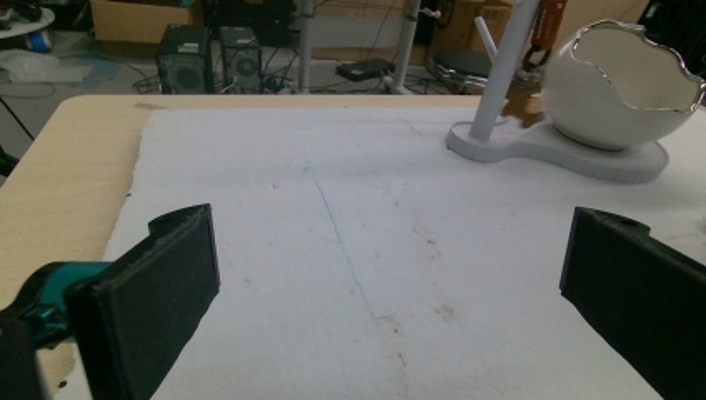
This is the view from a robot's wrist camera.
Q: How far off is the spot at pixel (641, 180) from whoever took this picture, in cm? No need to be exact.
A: 35 cm
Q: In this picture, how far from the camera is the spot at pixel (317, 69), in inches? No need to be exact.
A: 92 in
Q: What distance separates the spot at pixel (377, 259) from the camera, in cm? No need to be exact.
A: 23 cm
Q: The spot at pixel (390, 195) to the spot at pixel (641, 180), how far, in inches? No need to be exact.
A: 10 in
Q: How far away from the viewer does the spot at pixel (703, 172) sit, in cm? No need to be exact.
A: 39 cm
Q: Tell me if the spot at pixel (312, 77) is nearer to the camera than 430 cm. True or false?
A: true
